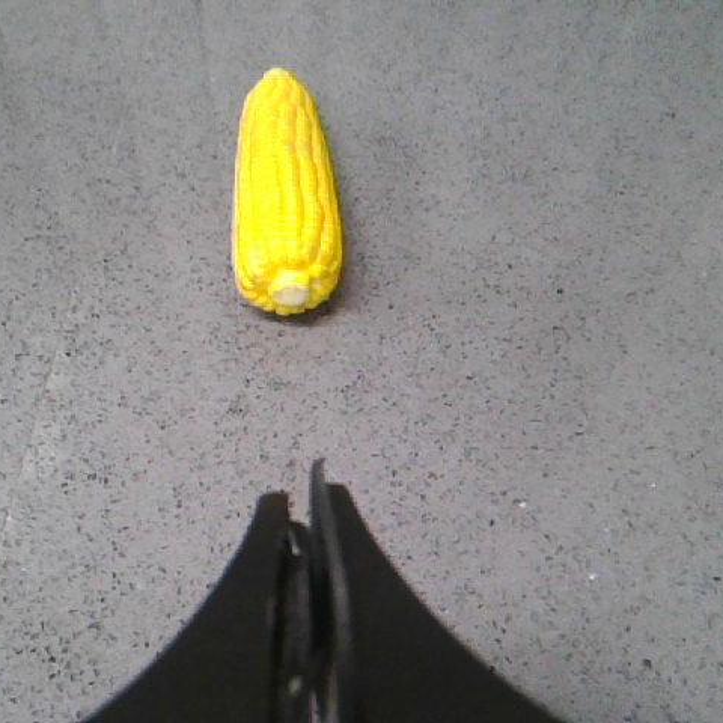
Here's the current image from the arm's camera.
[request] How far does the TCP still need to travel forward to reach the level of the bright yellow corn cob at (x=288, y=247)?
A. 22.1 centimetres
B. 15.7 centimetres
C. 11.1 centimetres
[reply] A.
